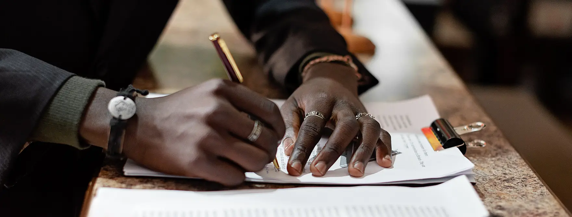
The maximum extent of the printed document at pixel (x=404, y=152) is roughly 0.285 meters.
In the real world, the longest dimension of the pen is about 0.131 meters.
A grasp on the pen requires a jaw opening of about 0.010 meters.
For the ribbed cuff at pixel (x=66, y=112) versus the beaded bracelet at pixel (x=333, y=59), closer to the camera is the ribbed cuff.
